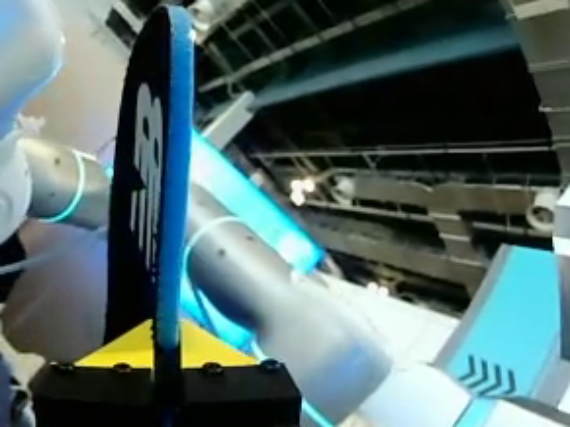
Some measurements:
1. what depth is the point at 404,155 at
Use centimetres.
652.6 centimetres, roughly.
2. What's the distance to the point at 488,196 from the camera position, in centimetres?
That's 586.8 centimetres.
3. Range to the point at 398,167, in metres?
About 6.884 metres.
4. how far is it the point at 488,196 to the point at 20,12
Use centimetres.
Roughly 660.5 centimetres in a straight line.
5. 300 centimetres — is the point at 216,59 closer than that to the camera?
No.
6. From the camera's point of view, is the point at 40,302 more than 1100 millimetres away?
Yes.
